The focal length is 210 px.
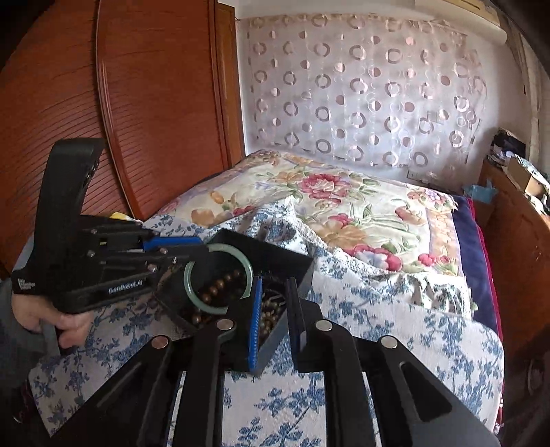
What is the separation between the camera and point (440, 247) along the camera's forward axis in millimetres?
661

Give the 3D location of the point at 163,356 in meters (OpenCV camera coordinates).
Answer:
(-0.042, 0.047, 0.062)

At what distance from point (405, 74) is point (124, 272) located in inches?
79.98

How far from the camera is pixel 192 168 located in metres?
1.11

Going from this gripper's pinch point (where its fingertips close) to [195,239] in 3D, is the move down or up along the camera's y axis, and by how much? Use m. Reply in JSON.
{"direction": "up", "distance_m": 0.029}

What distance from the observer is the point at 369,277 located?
0.57 meters

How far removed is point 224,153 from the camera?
1306 mm

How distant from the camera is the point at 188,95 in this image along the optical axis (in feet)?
2.94

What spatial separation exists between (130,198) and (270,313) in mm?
913

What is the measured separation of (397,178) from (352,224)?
133.0cm

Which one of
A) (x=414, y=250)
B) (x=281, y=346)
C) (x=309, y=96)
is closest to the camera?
(x=281, y=346)

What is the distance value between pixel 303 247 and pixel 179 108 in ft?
3.05

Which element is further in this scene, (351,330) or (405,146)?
(405,146)

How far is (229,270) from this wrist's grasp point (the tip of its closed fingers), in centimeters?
15.7

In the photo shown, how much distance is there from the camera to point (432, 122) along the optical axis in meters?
1.23

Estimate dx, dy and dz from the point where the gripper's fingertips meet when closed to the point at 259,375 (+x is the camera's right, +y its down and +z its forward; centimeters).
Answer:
(-1.6, 10.4, 4.3)

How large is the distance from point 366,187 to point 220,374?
116.3 cm

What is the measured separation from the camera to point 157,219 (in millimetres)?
410

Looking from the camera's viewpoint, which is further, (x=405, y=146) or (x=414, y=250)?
(x=405, y=146)

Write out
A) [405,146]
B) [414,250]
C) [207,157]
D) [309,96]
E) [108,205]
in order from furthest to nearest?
[309,96]
[405,146]
[207,157]
[108,205]
[414,250]

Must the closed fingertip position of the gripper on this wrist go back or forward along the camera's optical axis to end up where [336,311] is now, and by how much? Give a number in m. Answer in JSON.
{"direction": "forward", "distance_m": 0.097}

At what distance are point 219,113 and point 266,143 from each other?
109.1 cm

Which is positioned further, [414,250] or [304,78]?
[304,78]

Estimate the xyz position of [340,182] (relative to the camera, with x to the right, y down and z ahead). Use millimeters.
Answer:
(362, -270, 1100)

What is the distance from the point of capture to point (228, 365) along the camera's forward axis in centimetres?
7.0

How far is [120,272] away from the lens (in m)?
0.11

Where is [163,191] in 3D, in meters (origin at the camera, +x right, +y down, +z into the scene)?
(-0.569, -0.208, 0.973)
